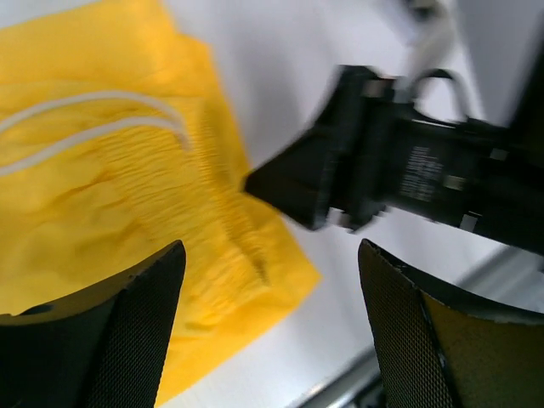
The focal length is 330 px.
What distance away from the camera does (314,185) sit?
0.655ft

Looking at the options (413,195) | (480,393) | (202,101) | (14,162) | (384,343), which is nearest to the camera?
(480,393)

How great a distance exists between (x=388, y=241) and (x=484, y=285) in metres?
0.184

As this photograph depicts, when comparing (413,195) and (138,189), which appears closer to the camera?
(413,195)

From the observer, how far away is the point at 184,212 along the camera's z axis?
0.286 metres

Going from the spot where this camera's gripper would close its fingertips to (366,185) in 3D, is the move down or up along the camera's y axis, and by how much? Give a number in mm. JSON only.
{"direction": "up", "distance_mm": 28}

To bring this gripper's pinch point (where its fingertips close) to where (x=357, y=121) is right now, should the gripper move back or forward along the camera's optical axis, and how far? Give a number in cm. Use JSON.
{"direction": "forward", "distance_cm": 3.8}

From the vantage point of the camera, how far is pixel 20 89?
0.242 m

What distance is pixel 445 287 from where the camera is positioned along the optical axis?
0.298ft

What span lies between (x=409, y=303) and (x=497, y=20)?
1.752ft

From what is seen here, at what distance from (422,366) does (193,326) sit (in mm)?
241

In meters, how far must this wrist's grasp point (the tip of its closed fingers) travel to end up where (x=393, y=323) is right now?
0.064

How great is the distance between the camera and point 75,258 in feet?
0.818

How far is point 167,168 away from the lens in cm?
28.0

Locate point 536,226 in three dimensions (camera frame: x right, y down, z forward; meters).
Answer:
(0.133, 0.011, 0.163)

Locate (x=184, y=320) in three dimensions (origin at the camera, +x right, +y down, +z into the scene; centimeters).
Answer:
(-7.5, 10.1, 28.6)

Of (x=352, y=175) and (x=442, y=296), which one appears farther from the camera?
(x=352, y=175)

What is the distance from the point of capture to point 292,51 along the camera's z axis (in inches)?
13.10

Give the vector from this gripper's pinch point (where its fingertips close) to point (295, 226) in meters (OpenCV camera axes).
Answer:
(0.026, 0.005, 0.190)

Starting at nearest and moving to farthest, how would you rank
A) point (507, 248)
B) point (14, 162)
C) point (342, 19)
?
1. point (14, 162)
2. point (342, 19)
3. point (507, 248)

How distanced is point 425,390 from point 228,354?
258 mm

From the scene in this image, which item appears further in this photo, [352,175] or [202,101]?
[202,101]

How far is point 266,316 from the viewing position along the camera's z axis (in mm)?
324

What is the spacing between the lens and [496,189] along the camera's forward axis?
16.8 centimetres

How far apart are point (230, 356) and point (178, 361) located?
5.0 cm

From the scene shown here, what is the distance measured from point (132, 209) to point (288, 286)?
0.165m

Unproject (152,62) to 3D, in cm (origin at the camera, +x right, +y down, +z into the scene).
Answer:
(-9.9, -11.8, 27.6)
